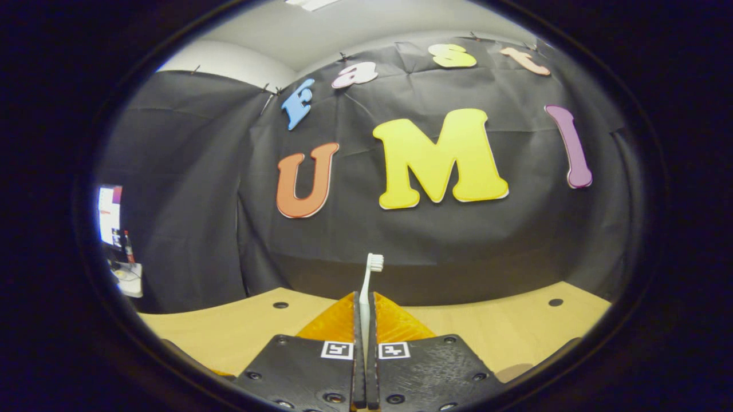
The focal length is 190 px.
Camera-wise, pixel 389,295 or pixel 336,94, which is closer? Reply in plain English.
Pixel 389,295.
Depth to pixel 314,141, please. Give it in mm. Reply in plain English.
Estimated at 689 millimetres.
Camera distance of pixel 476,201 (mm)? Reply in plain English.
Pixel 476,201 sits about 418 millimetres away.
